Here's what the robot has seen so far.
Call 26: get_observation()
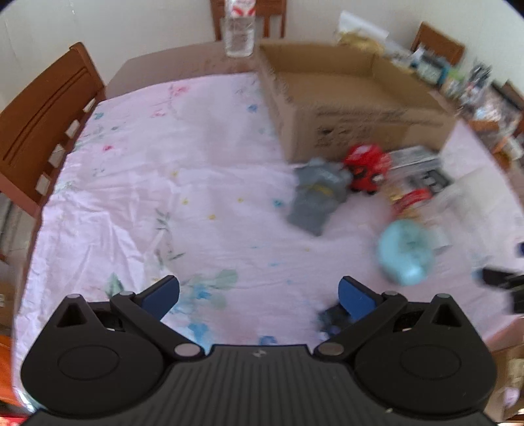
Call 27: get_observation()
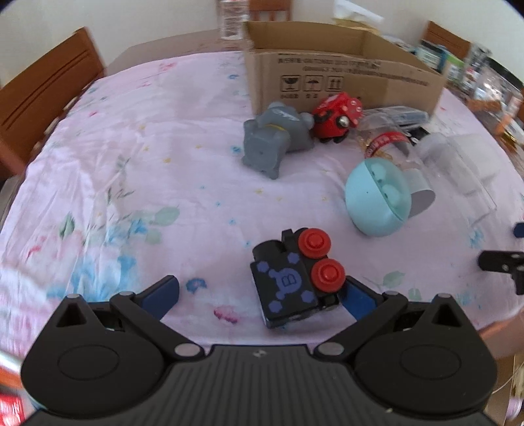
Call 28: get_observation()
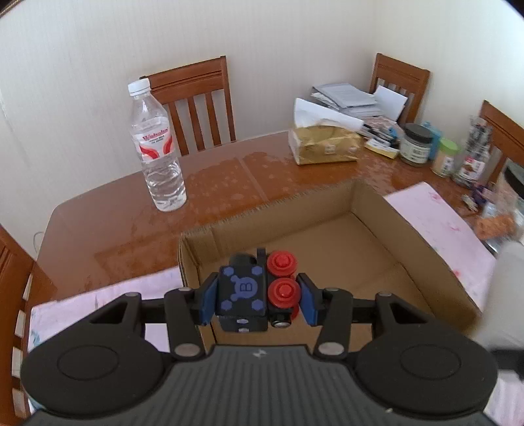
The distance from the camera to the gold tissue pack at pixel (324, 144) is 17.3 in.
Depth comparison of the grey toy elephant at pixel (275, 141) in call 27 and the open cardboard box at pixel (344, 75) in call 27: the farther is the open cardboard box.
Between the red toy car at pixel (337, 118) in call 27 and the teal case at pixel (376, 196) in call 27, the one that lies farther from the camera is the red toy car.
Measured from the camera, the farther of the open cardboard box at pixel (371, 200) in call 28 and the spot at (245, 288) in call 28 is the open cardboard box at pixel (371, 200) in call 28.
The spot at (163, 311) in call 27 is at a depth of 4.6 in.
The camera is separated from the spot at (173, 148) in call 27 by 8.7 in.
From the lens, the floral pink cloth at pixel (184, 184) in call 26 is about 9.8 in away.
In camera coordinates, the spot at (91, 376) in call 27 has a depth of 1.6 in.
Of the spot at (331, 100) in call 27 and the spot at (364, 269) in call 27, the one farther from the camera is the spot at (331, 100) in call 27.
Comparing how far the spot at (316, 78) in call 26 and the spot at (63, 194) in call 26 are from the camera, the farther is the spot at (316, 78) in call 26.
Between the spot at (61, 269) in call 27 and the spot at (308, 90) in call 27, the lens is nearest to the spot at (61, 269) in call 27.
